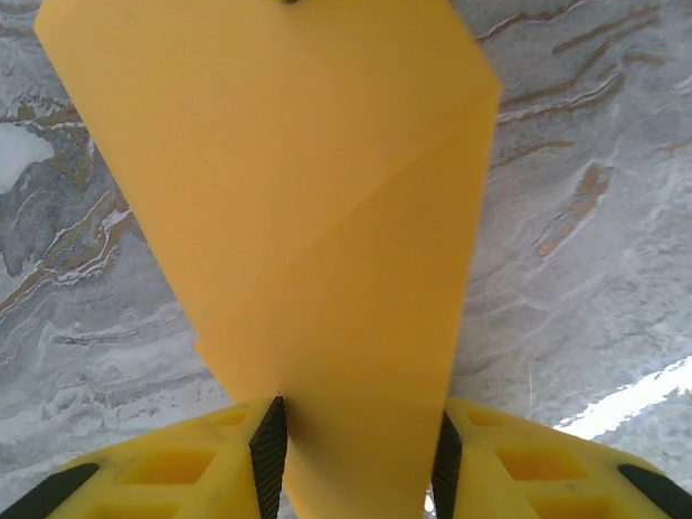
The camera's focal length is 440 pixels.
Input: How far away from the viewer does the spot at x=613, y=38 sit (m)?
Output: Approx. 0.095m
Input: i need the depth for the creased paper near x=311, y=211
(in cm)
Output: Approx. 9.8cm
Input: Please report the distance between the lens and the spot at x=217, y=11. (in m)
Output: Approx. 0.097m
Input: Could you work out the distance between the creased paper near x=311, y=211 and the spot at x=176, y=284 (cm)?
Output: Approx. 4.4cm
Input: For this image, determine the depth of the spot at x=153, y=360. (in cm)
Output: Approx. 11.8cm
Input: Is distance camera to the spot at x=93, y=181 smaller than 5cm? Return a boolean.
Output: False
